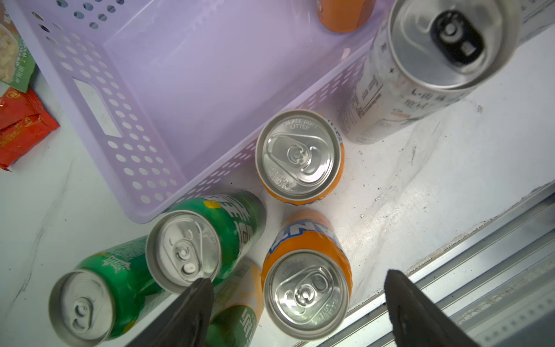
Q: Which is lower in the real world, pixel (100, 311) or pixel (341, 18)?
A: pixel (341, 18)
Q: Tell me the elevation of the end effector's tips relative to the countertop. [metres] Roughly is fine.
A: 0.14m
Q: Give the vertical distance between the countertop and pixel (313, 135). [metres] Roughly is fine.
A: 0.11m
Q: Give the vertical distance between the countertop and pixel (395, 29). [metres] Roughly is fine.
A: 0.14m
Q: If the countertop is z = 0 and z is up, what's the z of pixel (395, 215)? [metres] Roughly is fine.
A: 0.00m
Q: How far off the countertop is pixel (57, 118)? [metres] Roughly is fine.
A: 0.00m
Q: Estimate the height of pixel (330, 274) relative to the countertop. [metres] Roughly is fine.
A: 0.12m
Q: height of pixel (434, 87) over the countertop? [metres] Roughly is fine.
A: 0.14m
